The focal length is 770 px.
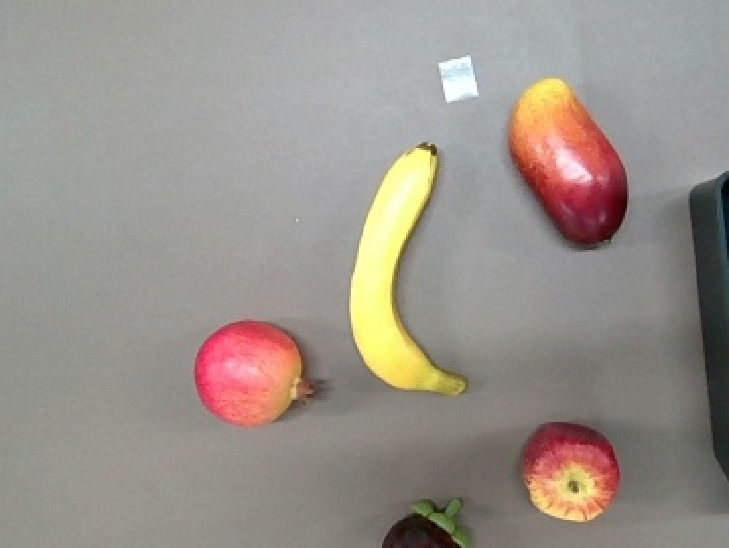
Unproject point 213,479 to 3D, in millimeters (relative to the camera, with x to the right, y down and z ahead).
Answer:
(-122, 168, 633)

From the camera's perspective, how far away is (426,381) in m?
0.574

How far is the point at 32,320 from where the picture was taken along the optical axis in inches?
25.18

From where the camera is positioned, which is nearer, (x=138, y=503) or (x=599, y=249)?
(x=599, y=249)

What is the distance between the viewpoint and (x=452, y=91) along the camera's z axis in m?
0.571

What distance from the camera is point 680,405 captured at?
571 millimetres

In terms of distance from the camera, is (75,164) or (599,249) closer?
(599,249)

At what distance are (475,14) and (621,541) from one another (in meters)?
0.425

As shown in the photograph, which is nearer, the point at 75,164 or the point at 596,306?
the point at 596,306

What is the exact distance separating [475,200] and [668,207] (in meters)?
0.145

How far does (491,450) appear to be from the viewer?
1.959 ft

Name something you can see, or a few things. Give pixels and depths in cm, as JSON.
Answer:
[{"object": "small white scrap", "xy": [456, 77], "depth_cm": 57.0}, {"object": "box", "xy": [718, 322], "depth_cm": 49.4}]

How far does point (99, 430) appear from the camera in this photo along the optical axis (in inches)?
25.30

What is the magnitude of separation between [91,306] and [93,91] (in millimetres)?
168

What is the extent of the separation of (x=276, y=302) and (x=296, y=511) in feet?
0.566

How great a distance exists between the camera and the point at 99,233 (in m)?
0.623

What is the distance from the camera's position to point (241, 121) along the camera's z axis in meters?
0.596

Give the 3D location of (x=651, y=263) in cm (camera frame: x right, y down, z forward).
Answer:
(21.8, -0.8, 56.3)
